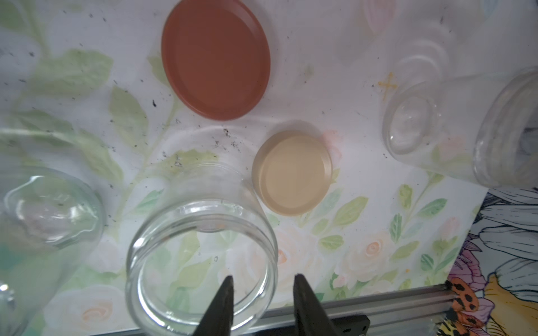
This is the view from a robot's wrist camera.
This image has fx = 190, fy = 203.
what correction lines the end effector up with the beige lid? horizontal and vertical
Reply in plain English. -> To aim the arm at the beige lid, jog it 2.7 centimetres to the right and 0.9 centimetres up.
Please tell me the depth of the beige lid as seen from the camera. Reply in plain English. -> The beige lid lies at roughly 19.3 centimetres from the camera.
